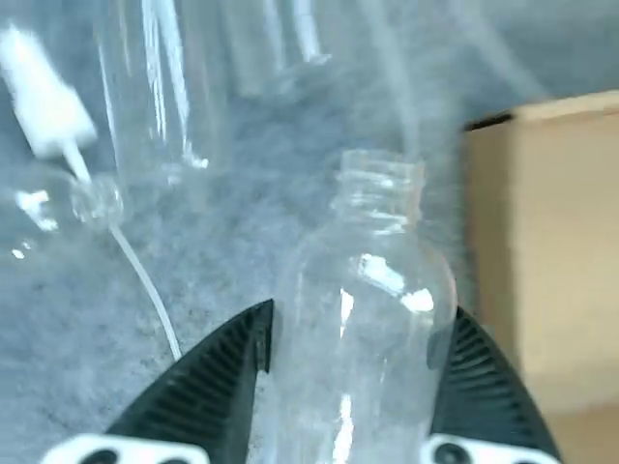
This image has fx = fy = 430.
Between the cardboard box at 543,242 and the surface at 543,107, the one lying at greater depth is the cardboard box at 543,242.
The depth of the surface at 245,74 is 18 centimeters.
The distance from the surface at 301,130 to the cardboard box at 543,242 is 12 centimeters.
The camera's distance to the surface at 122,76 comes out to 17 centimeters.
In this image, the depth of the surface at 514,154 is roughly 15 centimeters.
Along the camera's viewing axis, the surface at 301,130 is 18 centimeters out.
